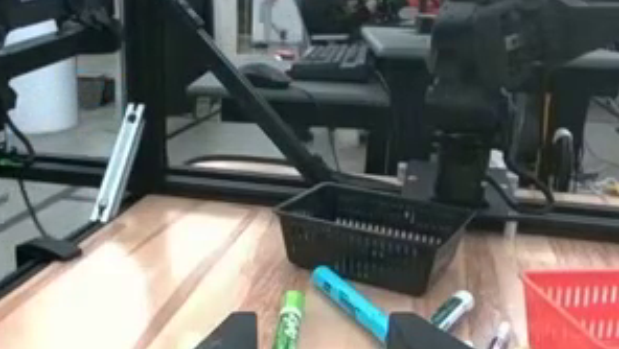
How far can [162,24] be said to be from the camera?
752mm

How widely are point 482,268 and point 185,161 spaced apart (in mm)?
423

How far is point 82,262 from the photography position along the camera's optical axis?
1.966ft

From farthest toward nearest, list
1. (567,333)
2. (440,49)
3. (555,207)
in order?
(555,207) → (440,49) → (567,333)

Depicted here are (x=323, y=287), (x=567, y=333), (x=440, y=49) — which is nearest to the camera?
(x=567, y=333)

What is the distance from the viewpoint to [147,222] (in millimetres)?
707

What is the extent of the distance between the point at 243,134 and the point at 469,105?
1.055 ft

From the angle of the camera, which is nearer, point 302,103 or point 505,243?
point 505,243

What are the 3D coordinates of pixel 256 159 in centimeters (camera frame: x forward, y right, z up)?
(89.7, -7.1, 1.8)

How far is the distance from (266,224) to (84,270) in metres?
0.210

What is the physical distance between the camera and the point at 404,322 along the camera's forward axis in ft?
0.336

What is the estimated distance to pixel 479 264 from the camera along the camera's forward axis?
0.652m

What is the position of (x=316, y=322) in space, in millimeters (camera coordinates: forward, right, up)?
(517, 5, -114)

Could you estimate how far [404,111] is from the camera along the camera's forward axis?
114.9 cm

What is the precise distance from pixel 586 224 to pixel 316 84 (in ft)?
2.086

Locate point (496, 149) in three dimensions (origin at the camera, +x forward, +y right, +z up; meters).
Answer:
(0.731, 0.194, 0.025)

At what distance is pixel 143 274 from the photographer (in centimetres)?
57.7

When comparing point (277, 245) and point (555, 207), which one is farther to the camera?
point (555, 207)

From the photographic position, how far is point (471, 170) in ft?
2.364

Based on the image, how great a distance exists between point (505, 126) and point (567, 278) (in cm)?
25.0

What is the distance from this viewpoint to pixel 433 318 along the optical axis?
1.684ft

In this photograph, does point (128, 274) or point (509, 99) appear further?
point (509, 99)

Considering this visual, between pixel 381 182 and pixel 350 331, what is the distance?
1.098ft
